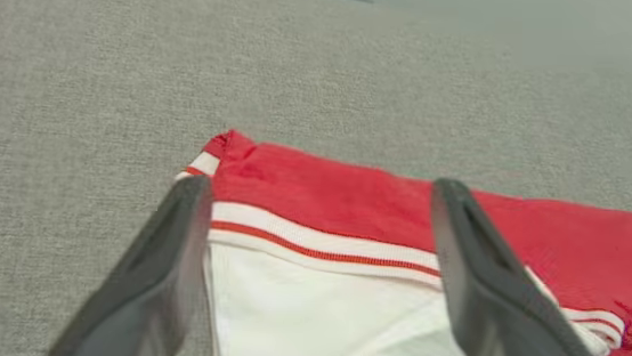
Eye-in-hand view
Checking: how far is the spot at column 418, row 105 from my camera right now, in cm? Use a full sentence.

In this image, the depth of the spot at column 418, row 105 is roughly 33 cm.

At what distance from the camera does the spot at column 552, row 229 appear, in cm? Use a full sentence.

The estimated depth of the spot at column 552, row 229 from the camera is 27 cm.

Tell me the distance between the camera and the spot at column 499, row 131. (Unit: cm) Use a full sentence.

The camera is separated from the spot at column 499, row 131 by 34 cm.

Which is nearer to us in this shot, the spot at column 508, row 266 or the spot at column 382, row 221? Use a full sentence.

Of the spot at column 382, row 221 and the spot at column 508, row 266, the one nearer the lens is the spot at column 508, row 266.

Give me the depth of the spot at column 380, row 352. (Unit: cm) Use a full sentence.

The depth of the spot at column 380, row 352 is 18 cm.

